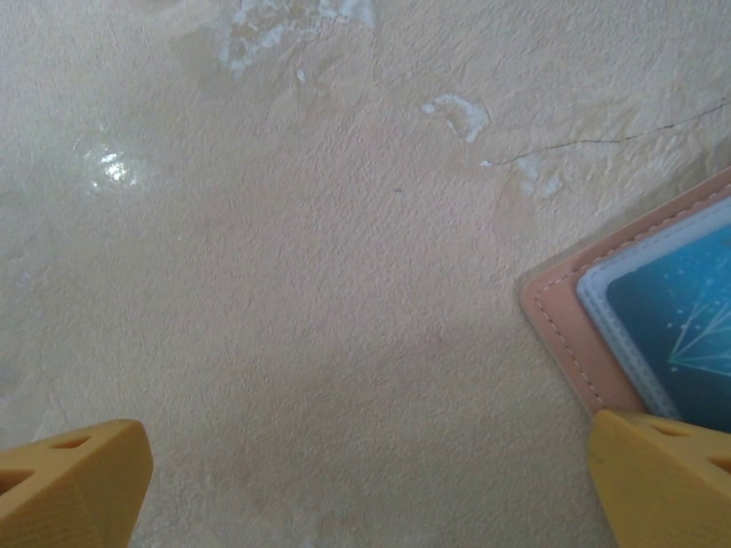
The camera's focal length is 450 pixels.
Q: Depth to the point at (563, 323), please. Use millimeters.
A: Roughly 96 mm.
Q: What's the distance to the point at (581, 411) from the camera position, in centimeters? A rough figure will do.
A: Roughly 9 cm.
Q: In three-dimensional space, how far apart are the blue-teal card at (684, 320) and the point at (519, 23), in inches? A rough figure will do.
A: Roughly 3 in.
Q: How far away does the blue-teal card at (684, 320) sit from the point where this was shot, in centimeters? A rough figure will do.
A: Roughly 8 cm.
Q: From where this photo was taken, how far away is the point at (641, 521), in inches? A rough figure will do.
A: Roughly 3 in.
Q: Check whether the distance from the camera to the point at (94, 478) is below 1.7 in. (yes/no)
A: No.
